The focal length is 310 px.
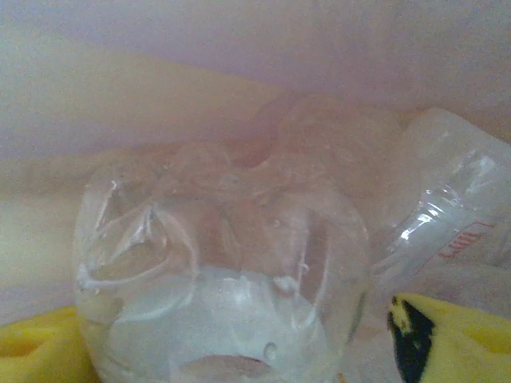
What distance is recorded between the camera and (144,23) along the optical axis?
22.0cm

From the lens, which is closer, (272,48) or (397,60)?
(397,60)

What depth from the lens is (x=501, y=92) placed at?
6.43 inches

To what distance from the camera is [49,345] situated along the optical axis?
0.211 ft

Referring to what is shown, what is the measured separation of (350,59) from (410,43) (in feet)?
0.108

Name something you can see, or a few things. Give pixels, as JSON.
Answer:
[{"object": "clear bottle", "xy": [223, 303]}]

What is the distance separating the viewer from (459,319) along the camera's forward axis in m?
0.072

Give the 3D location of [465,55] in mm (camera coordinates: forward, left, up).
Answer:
(166, -115, 73)

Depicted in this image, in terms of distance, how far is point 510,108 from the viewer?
0.535ft

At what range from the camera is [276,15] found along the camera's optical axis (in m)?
0.200

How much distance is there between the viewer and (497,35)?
0.525ft

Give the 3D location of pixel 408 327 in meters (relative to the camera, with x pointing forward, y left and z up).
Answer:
(0.081, -0.041, -0.035)

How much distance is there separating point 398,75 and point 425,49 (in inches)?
0.70

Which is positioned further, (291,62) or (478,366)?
(291,62)

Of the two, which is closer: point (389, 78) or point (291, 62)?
point (389, 78)

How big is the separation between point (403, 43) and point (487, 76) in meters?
0.047

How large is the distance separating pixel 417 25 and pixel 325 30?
5.1 cm

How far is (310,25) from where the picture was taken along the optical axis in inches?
7.65
